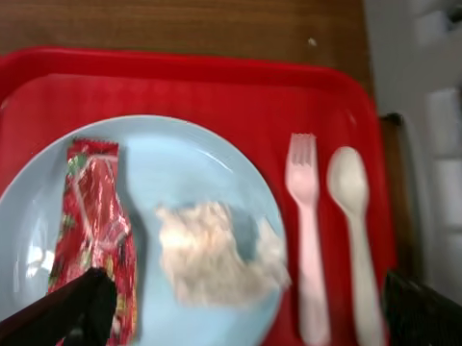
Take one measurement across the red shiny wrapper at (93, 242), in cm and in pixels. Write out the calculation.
Actual size ≈ 4.6 cm
Endpoints: (57, 242), (133, 242)
Size in the image = 133 − 57 = 76 px
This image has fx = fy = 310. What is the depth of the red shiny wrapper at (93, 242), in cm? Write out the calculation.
Depth = focal length × actual size ÷ size in the image = 310 × 4.6 ÷ 76 = 18.8 cm
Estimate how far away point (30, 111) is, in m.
0.217
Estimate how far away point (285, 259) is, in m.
0.216
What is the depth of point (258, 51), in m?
0.270
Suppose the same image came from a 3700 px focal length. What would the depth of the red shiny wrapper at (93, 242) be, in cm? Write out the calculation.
Depth = focal length × actual size ÷ size in the image = 3700 × 4.6 ÷ 76 = 223.9 cm
